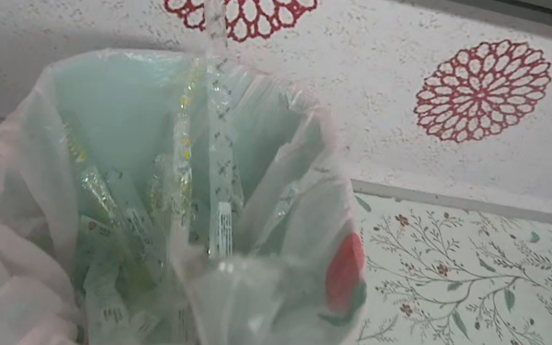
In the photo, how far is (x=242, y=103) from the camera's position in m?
0.364

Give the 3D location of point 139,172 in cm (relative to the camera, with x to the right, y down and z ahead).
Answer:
(-12.1, -0.2, 39.6)

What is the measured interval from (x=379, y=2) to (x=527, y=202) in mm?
475

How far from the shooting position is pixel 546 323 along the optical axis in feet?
2.135

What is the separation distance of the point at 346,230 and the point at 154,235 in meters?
0.172

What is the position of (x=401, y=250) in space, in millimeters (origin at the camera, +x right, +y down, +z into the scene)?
(162, 90, 647)

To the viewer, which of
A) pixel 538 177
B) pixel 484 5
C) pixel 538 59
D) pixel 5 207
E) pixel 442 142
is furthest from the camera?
pixel 538 177

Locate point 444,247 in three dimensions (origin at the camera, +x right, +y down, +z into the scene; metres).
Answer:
(0.226, 0.089, 0.672)

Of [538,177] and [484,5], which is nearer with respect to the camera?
[484,5]

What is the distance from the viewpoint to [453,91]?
629 millimetres

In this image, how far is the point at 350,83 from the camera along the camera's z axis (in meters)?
0.606

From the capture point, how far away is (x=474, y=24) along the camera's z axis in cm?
55.3

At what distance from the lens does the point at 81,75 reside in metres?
0.309

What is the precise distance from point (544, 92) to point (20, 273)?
2.171 feet

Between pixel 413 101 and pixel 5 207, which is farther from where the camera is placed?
pixel 413 101

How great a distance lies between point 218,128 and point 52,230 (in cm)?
13.1

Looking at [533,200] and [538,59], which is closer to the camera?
[538,59]

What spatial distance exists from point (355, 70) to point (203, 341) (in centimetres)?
54.2

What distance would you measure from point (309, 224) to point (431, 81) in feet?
1.232

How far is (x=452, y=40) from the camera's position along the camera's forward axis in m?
0.567

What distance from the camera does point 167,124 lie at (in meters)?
0.362

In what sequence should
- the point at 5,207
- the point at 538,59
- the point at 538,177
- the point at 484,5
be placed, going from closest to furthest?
the point at 5,207 → the point at 484,5 → the point at 538,59 → the point at 538,177

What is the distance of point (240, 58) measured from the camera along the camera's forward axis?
56.3 centimetres
